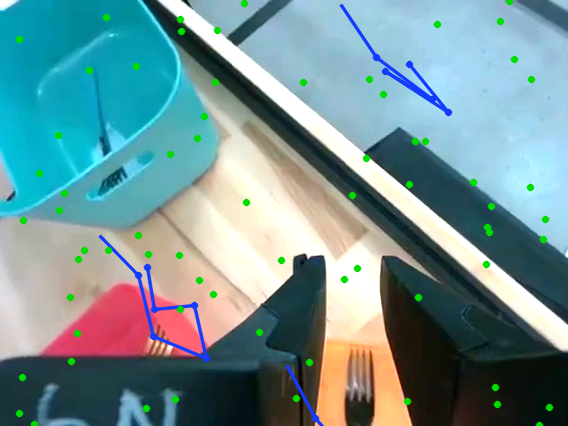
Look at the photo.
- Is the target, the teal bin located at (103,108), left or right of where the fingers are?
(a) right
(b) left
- b
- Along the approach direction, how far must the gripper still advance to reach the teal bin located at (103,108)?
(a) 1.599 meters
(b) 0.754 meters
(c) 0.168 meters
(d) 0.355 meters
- d
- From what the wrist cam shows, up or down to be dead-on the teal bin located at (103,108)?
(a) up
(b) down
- a
